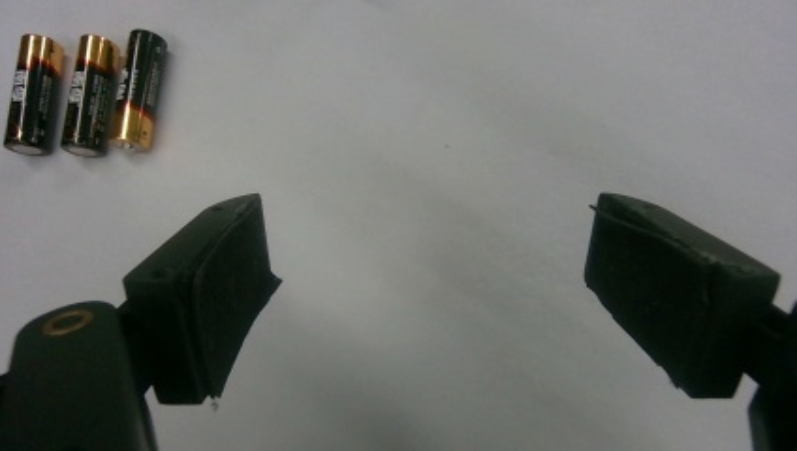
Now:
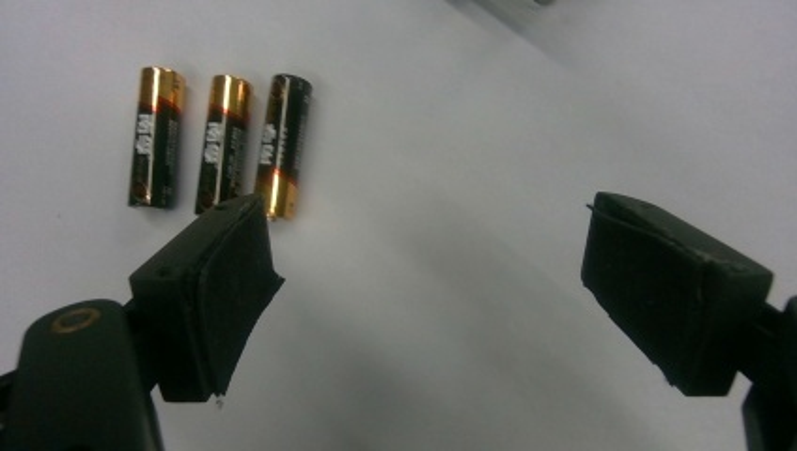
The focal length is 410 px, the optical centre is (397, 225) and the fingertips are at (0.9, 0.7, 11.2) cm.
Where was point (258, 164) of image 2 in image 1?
[115, 102]
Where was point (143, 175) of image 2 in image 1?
[16, 118]
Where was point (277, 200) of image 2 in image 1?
[128, 127]
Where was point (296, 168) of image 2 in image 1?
[148, 103]
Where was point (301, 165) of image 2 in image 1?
[155, 102]
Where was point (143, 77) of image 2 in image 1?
[22, 42]
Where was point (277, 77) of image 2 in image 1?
[132, 33]
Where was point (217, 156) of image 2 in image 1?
[79, 97]
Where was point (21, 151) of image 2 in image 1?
out of view
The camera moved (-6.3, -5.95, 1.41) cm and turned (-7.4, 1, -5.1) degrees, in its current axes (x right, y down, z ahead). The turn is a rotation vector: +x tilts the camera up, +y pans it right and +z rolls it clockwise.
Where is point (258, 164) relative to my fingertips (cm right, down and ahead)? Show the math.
Same point in image 1: (115, 102)
Lens distortion: small
With the camera's turn undone = (115, 102) rotated by (7.4, -1, 5.1) degrees = (104, 12)
Shift in x = 104 - 258 = -154 px
Pixels from centre = 104 - 397 = -293 px
Depth = (focal length * move right - pixels from centre * move ahead) / shift = (410 * (-6.3) - (-293) * 1.41) / (-154) = (-2583 - (-413.13)) / (-154) = -2169.87 / (-154) = 14.1 cm
Right of the camera = (x - centre x) * depth / focal length = (258 - 397) * 14.1 / 410 = -4.8 cm
Down from the camera = (y - centre y) * depth / focal length = (164 - 225) * 14.1 / 410 = -2.1 cm
From the fingertips = (right, down, depth) - fingertips = (-4.8, -2.1, 14.1) - (0.9, 0.7, 11.2) = (-5.7, -2.8, 2.9) cm
Would the fingertips close on that exact spot? no
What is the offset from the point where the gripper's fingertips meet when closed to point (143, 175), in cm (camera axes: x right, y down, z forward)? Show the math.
Same point in image 1: (16, 118)
Lens distortion: small
With the camera's turn undone = (16, 118) rotated by (7.4, -1, 5.1) degrees = (-3, 20)
Shift in y = 20 - 175 = -155 px
Pixels from centre = 20 - 225 = -205 px
Depth = (focal length * move down - pixels from centre * move ahead) / shift = (410 * (-5.95) - (-205) * 1.41) / (-155) = (-2439.5 - (-289.05)) / (-155) = -2150.45 / (-155) = 13.9 cm
Right of the camera = (x - centre x) * depth / focal length = (143 - 397) * 13.9 / 410 = -8.6 cm
Down from the camera = (y - centre y) * depth / focal length = (175 - 225) * 13.9 / 410 = -1.7 cm
From the fingertips = (right, down, depth) - fingertips = (-8.6, -1.7, 13.9) - (0.9, 0.7, 11.2) = (-9.5, -2.4, 2.7) cm
Would the fingertips close on that exact spot? no
